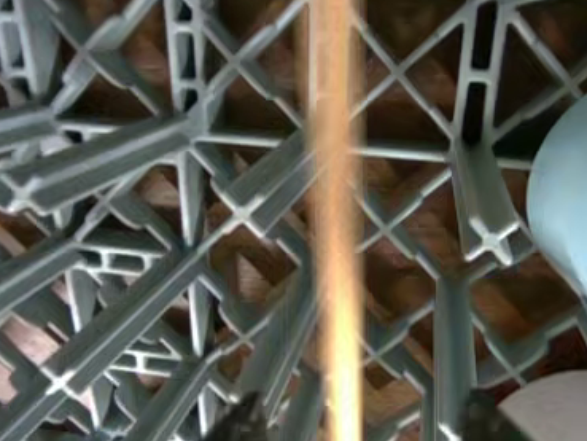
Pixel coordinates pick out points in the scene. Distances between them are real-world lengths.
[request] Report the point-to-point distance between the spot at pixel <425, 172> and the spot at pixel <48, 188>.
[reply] 11.8 cm
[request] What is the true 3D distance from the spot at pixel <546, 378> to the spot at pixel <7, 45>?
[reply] 23.5 cm
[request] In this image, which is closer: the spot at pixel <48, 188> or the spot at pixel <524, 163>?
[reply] the spot at pixel <48, 188>
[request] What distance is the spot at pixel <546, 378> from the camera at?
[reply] 18.7 cm
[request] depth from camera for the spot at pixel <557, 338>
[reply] 19.0 cm
